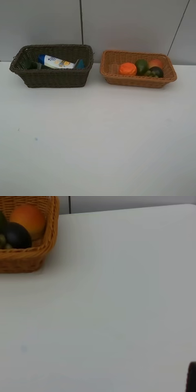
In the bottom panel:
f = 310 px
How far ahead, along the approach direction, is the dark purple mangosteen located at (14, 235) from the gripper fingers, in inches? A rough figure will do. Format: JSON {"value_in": 17}
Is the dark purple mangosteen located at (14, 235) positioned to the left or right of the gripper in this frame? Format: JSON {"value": "left"}
